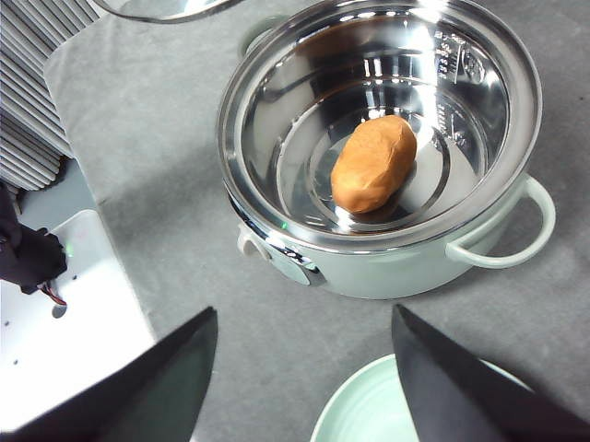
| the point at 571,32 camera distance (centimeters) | 45 |
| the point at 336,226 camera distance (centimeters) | 38 |
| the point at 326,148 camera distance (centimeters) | 43 |
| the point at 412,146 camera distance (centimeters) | 35 |
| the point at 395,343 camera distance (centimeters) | 12 |
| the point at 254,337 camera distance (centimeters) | 40 |
